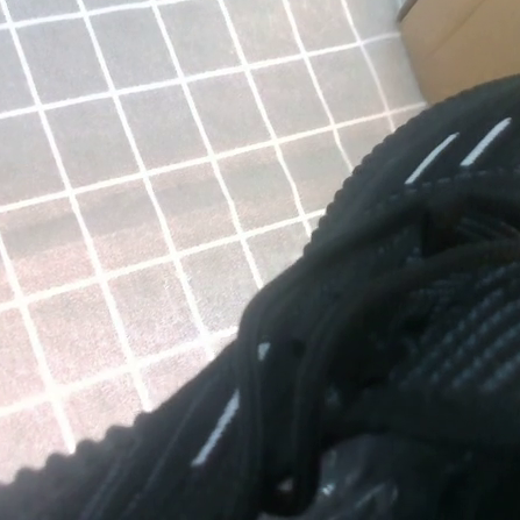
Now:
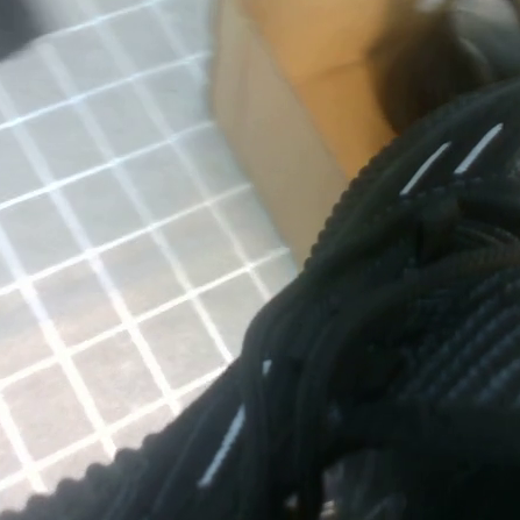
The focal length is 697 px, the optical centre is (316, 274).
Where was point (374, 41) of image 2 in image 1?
out of view
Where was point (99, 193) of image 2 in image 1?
[286, 82]
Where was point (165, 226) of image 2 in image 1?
[343, 128]
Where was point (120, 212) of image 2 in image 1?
[303, 105]
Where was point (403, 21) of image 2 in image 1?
out of view
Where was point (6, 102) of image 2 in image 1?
out of view
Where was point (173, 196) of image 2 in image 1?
[353, 99]
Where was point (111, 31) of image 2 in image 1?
out of view
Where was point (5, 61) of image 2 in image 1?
out of view
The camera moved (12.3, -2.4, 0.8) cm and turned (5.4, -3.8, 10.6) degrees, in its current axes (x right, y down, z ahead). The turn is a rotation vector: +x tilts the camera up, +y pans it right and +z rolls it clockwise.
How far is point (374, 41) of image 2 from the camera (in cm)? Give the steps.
Match in image 1: out of view, so can't triangulate
Depth by eye ~ 47.0 cm
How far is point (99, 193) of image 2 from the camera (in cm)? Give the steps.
Match in image 1: (286, 82)
Lens distortion: small
Without the rotation = (286, 82) rotated by (-5.4, 3.8, -10.6) degrees = (304, 155)
Shift in x = 304 - 99 = 205 px
Pixels from centre = 304 - 316 = -12 px
Depth = (focal length * move right - pixels from centre * move ahead) / shift = (697 * 12.3 - (-12) * 0.8) / 205 = (8573.1 - (-9.6)) / 205 = 8582.7 / 205 = 41.9 cm
